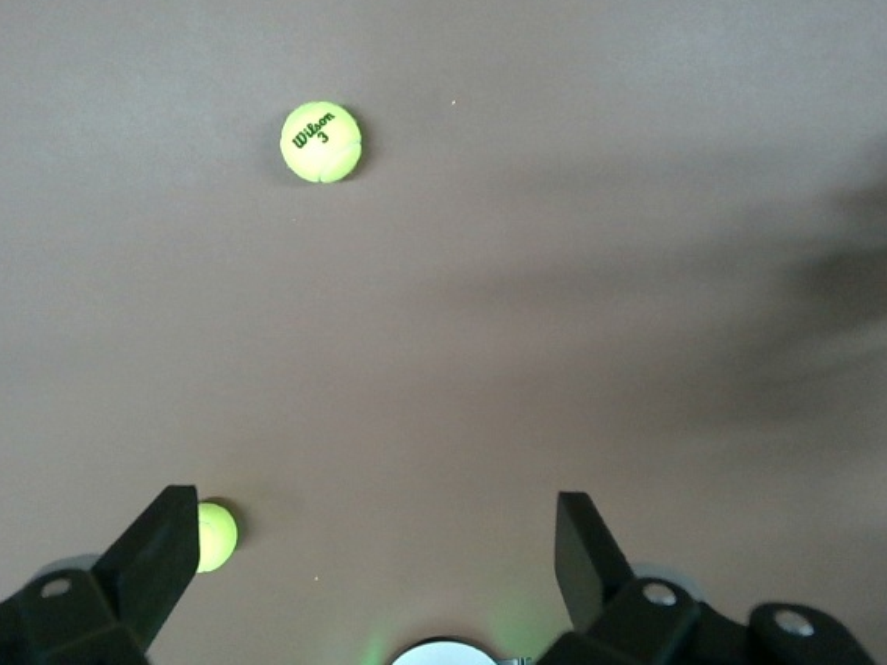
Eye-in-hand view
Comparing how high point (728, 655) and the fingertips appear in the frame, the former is lower.
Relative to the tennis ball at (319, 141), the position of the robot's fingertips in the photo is lower.
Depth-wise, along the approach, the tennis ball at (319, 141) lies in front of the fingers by 348 mm.
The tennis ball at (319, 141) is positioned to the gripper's left.
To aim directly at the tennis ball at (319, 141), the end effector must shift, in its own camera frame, up.
